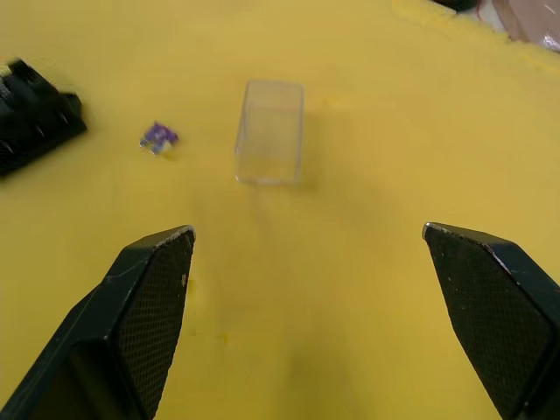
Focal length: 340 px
Question: Depth estimate for the purple fuse seen at (157, 137), please. No need to be exact.
Answer: About 207 mm.

Question: Please tell me the depth of the point at (151, 325) as seen from the camera. No need to be exact.
Answer: About 69 mm.

Question: Depth-wise, how much farther is the point at (535, 17) than the point at (240, 178)? No need to be exact.
Answer: About 130 mm.

Question: Taking depth into account, what's the distance between the point at (76, 312) and the purple fuse seen at (157, 137)? No need to be exact.
Answer: About 163 mm.

Question: Which lies at the greater depth: the point at (523, 346) or the point at (6, 119)?
Answer: The point at (6, 119).

